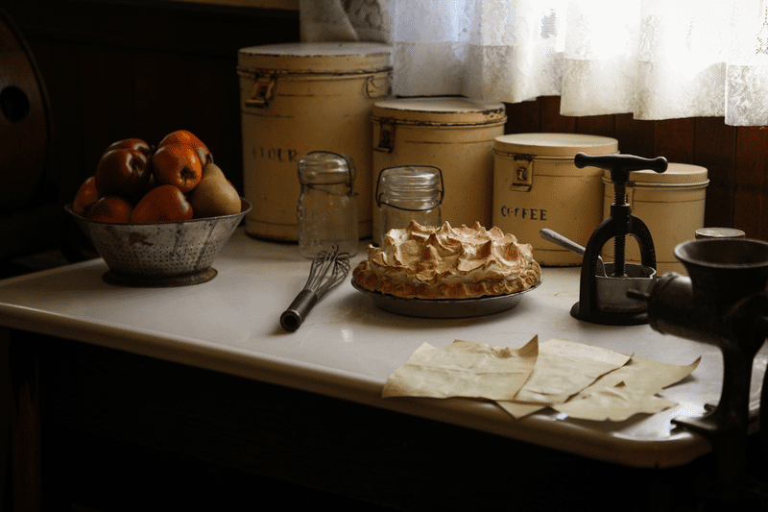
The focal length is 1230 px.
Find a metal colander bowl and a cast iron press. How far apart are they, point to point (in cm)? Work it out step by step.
Metal colander bowl: pixel (160, 248), depth ≈ 167.3 cm
Cast iron press: pixel (618, 272), depth ≈ 154.4 cm
Offset across the image ≈ 59.9 cm
Depth offset = 167.3 - 154.4 = 12.9 cm
Straight-line distance = √(offset across the image² + depth offset²) = √(59.9² + 12.9²) = 61.3 cm
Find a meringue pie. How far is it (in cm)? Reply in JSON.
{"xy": [448, 263], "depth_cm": 156.8}
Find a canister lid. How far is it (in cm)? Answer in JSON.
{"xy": [318, 58], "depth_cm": 188.7}
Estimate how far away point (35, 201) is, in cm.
218.1
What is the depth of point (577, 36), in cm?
175.2
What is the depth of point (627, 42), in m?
1.748
